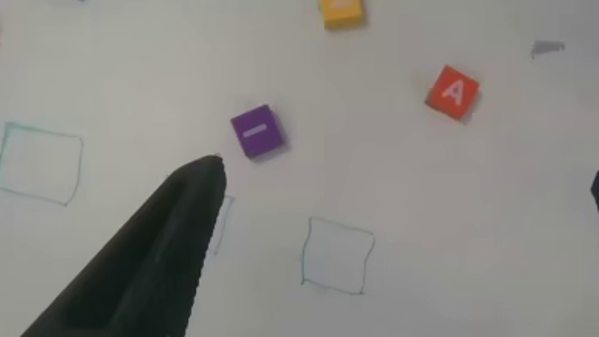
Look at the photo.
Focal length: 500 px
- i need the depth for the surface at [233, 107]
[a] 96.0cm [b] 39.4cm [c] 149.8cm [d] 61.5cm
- b
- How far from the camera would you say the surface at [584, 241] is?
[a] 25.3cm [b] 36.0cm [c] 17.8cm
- b
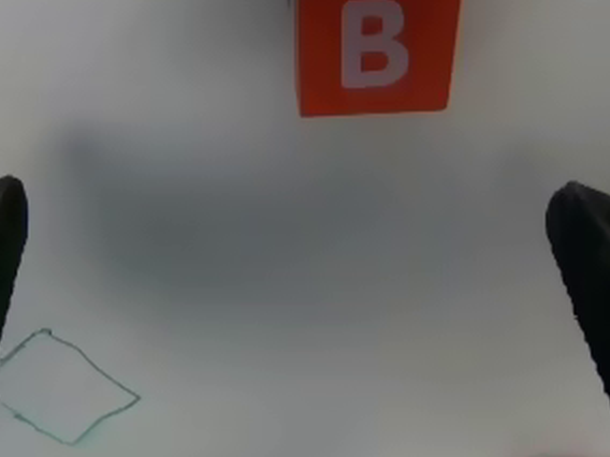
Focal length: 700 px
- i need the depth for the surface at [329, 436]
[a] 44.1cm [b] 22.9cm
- b
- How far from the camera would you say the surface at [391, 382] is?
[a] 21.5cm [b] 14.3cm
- a
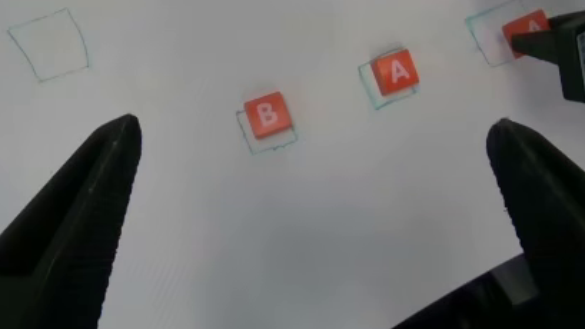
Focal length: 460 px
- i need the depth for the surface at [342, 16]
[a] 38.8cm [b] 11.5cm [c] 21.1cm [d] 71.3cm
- a
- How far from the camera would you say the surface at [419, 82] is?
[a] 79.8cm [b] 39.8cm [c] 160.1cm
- b
